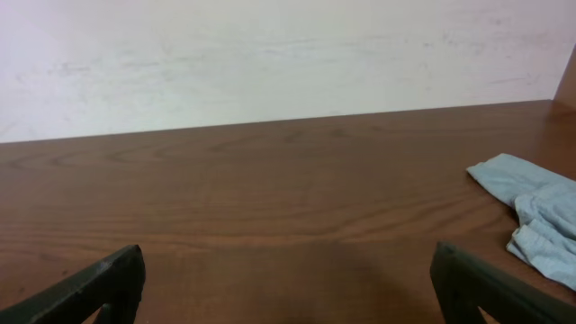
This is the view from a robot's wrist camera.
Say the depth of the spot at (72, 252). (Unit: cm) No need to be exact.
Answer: 33 centimetres
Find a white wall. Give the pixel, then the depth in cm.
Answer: (269, 54), 53 centimetres
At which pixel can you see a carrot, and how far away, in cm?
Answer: no carrot visible
